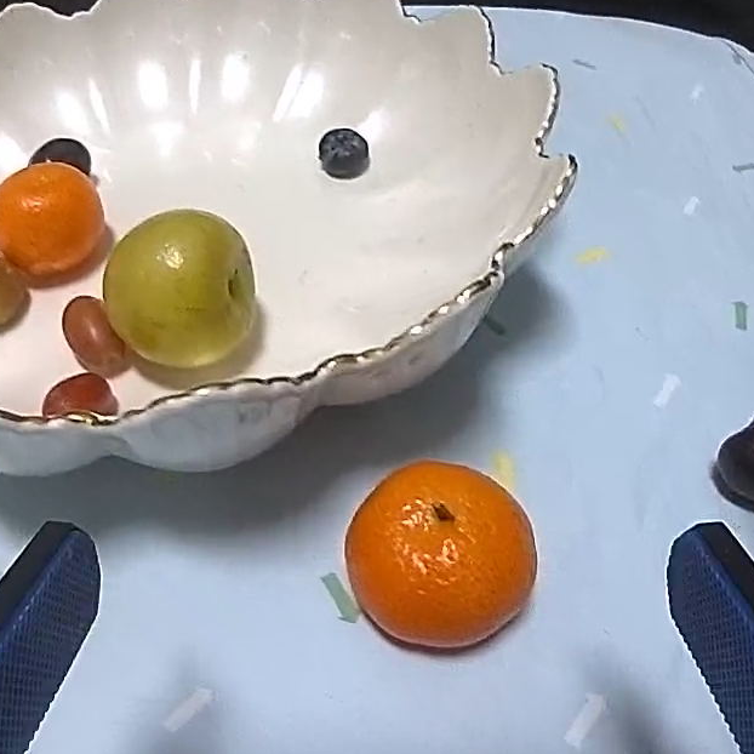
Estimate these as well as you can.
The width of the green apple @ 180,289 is 0.045 meters.
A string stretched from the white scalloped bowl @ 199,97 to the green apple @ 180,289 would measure 0.168 meters.
